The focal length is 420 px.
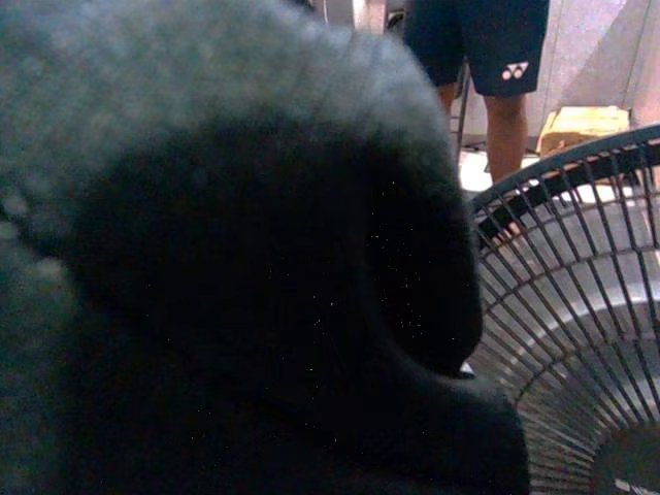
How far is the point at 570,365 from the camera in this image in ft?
0.80

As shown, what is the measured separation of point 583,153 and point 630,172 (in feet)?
0.08

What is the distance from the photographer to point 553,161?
216mm

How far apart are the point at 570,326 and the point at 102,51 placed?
0.845 ft

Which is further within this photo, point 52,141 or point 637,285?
point 637,285

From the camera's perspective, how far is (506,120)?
3.374 ft

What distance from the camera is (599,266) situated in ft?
0.75

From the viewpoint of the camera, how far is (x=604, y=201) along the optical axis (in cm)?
21.6

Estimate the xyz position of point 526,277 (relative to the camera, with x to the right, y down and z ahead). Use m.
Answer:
(0.112, 0.020, 0.238)

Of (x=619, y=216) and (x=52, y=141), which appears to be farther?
(x=619, y=216)

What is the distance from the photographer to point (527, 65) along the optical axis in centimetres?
93.8

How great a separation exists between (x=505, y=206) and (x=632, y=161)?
6.1 centimetres

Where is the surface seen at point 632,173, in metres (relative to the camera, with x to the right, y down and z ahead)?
(0.150, -0.034, 0.206)

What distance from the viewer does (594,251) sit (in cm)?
22.6

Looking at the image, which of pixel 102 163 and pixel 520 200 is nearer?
pixel 102 163

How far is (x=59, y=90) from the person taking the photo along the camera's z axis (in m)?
0.06

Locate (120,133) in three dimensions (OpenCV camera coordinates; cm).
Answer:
(-2.9, -1.5, 5.8)

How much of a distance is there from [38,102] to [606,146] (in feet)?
0.76

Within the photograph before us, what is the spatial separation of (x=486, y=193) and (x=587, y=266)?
68mm

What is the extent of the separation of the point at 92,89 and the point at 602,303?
0.846 feet

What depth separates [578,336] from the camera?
239 millimetres
